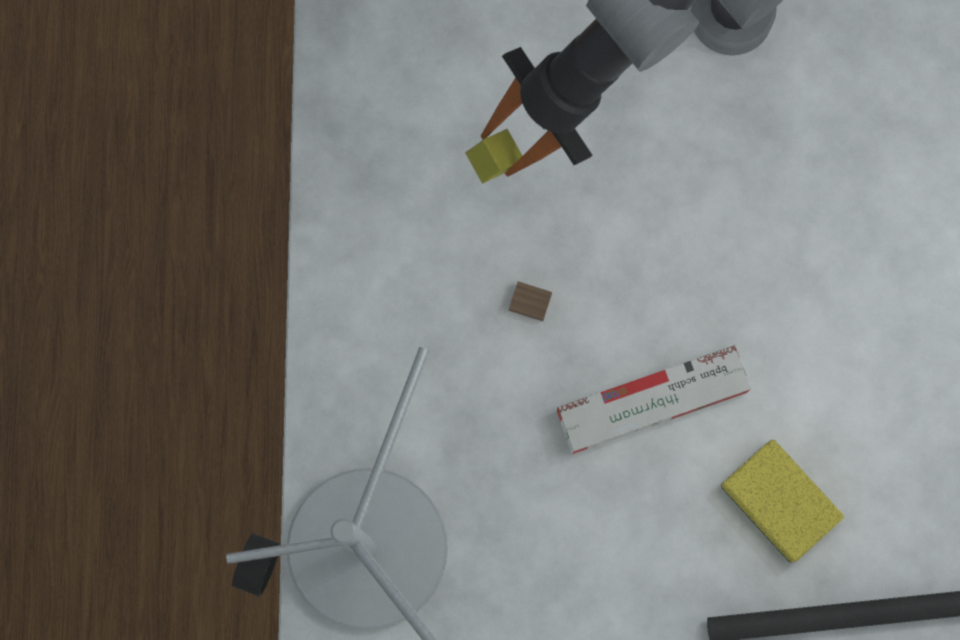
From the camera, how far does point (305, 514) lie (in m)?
1.998

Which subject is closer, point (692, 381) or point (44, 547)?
point (692, 381)

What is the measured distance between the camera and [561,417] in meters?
1.991

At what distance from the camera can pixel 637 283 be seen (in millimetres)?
2047

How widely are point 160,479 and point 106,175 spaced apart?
1.511 feet

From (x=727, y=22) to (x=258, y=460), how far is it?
45.93 inches

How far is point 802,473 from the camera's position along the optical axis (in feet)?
6.508

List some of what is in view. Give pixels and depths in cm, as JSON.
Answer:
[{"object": "block", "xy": [494, 155], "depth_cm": 186.5}, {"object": "sponge", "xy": [782, 501], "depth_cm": 197.9}]

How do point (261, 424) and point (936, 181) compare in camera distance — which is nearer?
point (936, 181)

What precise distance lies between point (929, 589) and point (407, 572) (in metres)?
0.519

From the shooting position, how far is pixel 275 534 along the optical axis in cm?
290.0

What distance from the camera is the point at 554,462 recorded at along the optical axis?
6.623ft

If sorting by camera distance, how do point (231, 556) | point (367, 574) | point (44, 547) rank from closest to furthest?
point (231, 556) < point (367, 574) < point (44, 547)

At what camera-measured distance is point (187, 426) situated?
9.598ft

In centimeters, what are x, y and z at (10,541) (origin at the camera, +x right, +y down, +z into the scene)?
(-67.7, 32.0, 290.1)

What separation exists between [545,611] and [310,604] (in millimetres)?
233

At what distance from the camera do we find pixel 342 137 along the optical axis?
6.799ft

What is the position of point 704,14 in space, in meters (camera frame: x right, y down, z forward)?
(0.229, -0.312, 2.055)
